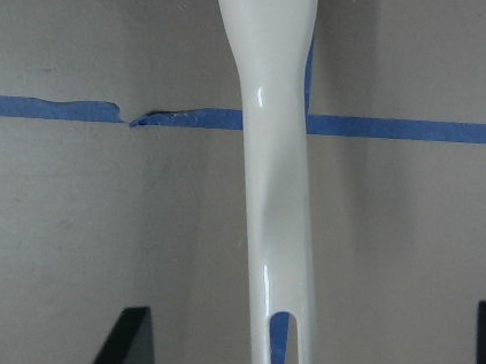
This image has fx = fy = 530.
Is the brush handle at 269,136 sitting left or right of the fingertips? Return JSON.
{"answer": "left"}
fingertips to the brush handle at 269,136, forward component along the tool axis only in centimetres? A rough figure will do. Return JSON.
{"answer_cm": 3}
